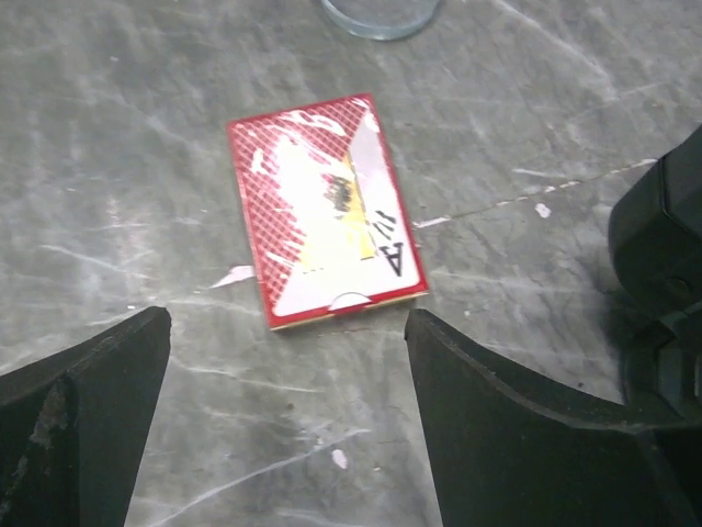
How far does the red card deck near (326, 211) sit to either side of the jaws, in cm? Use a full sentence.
The left-right offset of the red card deck near (326, 211) with respect to the end effector is 1.5 cm to the right.
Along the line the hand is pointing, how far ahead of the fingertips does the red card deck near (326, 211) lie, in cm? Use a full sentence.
The approach-axis offset between the TCP and the red card deck near (326, 211) is 6.0 cm.
